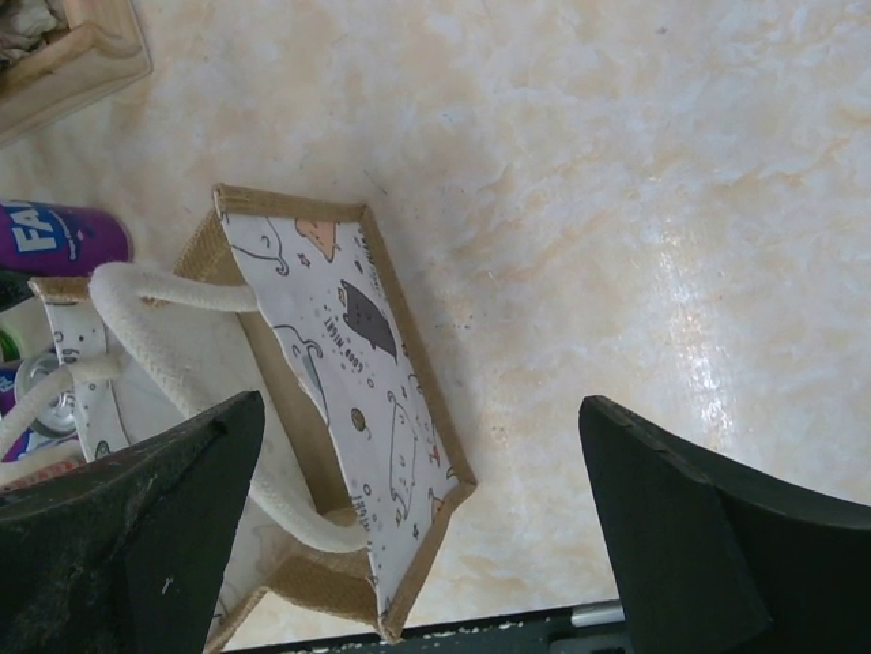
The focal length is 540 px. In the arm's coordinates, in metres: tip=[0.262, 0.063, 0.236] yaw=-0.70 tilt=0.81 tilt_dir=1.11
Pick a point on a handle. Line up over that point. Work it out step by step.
Handle: pixel (119, 285)
Where the gripper would land: (505, 332)
Offset right in the image ~ -0.097 m
Offset up in the image ~ 0.032 m
Image right, in the arm's axes = (cos(yaw), sin(yaw)) = (cos(-0.70), sin(-0.70)) = (0.765, -0.644)
Image up, in the arm's axes = (-sin(yaw), cos(yaw)) = (0.644, 0.765)
Move = offset right * image right + offset up * image up = -0.097 * (0.765, -0.644) + 0.032 * (0.644, 0.765) = (-0.054, 0.087) m
Goal = tip + move = (0.262, 0.063) + (-0.054, 0.087) = (0.208, 0.150) m
Length of the move = sqrt((-0.054)**2 + 0.087**2) = 0.102 m
Lined up to begin with (within 0.02 m)? 0.102 >= 0.02, so no
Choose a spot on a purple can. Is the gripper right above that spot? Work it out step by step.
Purple can: pixel (46, 239)
Where the gripper would land: (505, 332)
Offset right in the image ~ -0.290 m
Offset up in the image ~ 0.060 m
Image right, in the arm's axes = (cos(yaw), sin(yaw)) = (cos(-0.70), sin(-0.70)) = (0.765, -0.644)
Image up, in the arm's axes = (-sin(yaw), cos(yaw)) = (0.644, 0.765)
Move = offset right * image right + offset up * image up = -0.290 * (0.765, -0.644) + 0.060 * (0.644, 0.765) = (-0.183, 0.233) m
Goal = tip + move = (0.262, 0.063) + (-0.183, 0.233) = (0.079, 0.296) m
Length of the move = sqrt((-0.183)**2 + 0.233**2) = 0.296 m
Lined up (within 0.02 m)? 0.296 >= 0.02, so no
